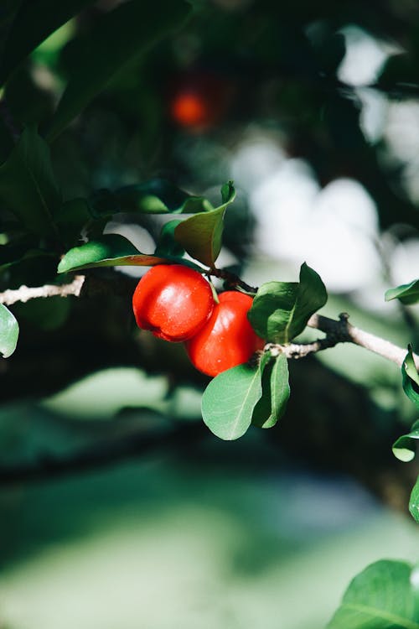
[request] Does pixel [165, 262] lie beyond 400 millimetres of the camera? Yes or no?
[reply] No.
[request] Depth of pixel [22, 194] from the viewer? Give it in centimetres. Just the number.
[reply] 23.7
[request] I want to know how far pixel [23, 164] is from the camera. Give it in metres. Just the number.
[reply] 0.232
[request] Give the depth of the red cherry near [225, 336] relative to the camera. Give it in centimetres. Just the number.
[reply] 23.4
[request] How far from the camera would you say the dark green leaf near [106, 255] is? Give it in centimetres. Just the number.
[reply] 22.4
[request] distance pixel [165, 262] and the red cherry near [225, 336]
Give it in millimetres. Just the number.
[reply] 24
